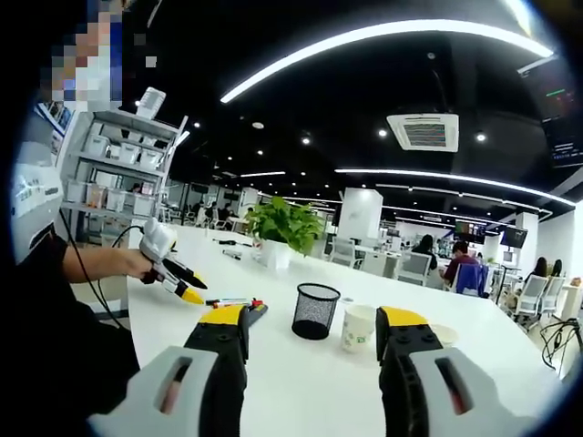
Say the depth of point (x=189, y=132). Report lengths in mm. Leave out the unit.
3782
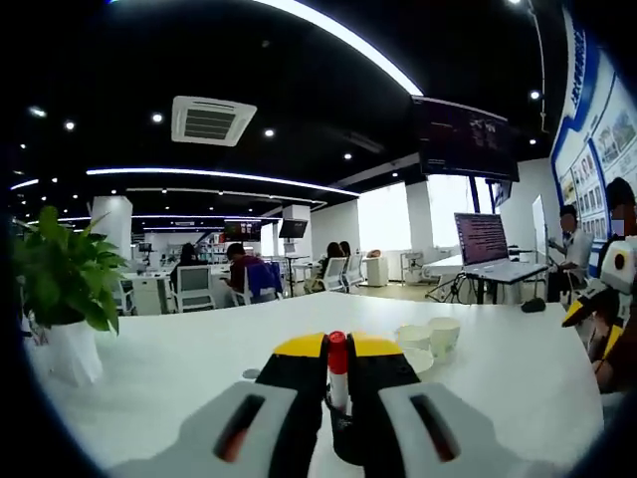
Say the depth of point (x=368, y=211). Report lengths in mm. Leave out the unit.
5467
